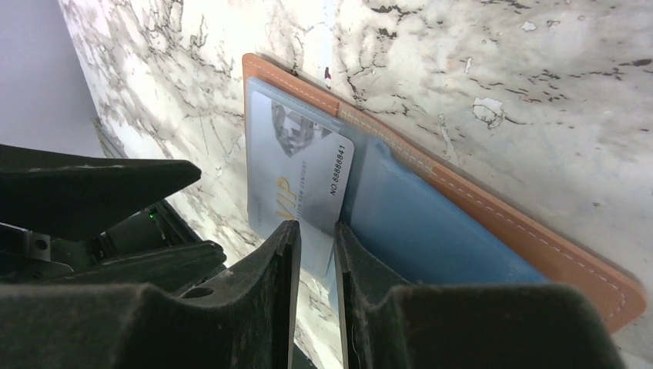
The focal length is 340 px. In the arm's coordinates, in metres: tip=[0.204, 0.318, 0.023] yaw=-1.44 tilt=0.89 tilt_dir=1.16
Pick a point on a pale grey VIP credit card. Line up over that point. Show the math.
Pale grey VIP credit card: at (300, 154)
Spot straight below the gripper: (324, 224)
Gap right in the picture ~ -0.011 m
Gap up in the picture ~ 0.033 m
Picture right, in the arm's axes = (cos(yaw), sin(yaw)) = (cos(-1.44), sin(-1.44)) = (0.130, -0.991)
Picture up, in the arm's axes = (-sin(yaw), cos(yaw)) = (0.991, 0.130)
Move = gap right * picture right + gap up * picture up = -0.011 * (0.130, -0.991) + 0.033 * (0.991, 0.130) = (0.031, 0.015) m
Target = tip + move = (0.204, 0.318) + (0.031, 0.015) = (0.235, 0.333) m
Length of the move = sqrt(0.031**2 + 0.015**2) = 0.034 m
Lined up before the move (within 0.02 m)? 0.034 >= 0.02, so no
